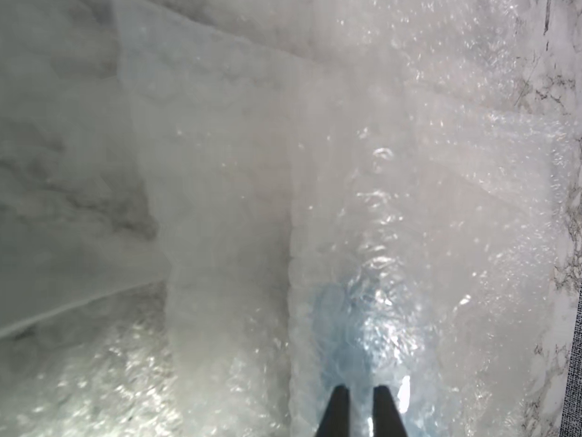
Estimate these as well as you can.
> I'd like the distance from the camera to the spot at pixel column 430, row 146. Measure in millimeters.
Estimated at 184 millimeters.
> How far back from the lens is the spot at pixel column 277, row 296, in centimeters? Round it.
It's roughly 14 centimeters from the lens.
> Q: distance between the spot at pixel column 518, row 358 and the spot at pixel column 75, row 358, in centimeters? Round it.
38 centimeters
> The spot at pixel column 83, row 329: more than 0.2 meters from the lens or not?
no
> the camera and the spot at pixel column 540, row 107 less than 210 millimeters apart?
no
